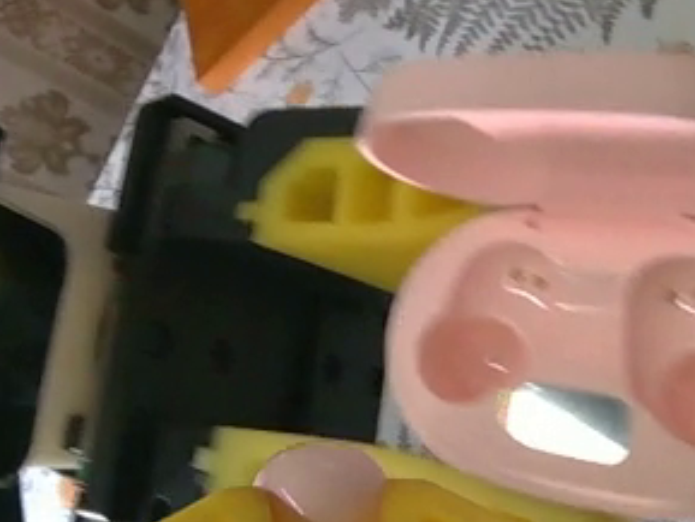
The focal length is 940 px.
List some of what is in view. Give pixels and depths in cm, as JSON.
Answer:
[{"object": "case", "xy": [595, 352], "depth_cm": 12.8}]

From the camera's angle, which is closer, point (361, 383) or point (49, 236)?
point (49, 236)

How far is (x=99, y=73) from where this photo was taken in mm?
718

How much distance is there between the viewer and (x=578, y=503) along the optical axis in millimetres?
127

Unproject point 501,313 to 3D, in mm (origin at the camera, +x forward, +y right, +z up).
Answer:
(138, 22, -7)

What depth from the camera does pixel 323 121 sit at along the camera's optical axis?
0.17 meters

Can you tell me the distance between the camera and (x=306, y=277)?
196 millimetres

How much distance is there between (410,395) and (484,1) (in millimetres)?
340

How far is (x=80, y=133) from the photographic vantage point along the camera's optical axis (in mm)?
722

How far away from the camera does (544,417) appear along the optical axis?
0.13 m

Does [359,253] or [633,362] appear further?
[359,253]

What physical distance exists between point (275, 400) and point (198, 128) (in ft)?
0.19

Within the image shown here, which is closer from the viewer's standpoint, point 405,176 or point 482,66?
point 482,66

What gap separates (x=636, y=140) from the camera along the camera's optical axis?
12.1cm

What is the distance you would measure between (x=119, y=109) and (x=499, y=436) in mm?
653

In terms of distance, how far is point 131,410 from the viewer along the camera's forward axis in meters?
0.17

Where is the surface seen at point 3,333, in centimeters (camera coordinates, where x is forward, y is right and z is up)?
(14.1, -5.2, -1.1)
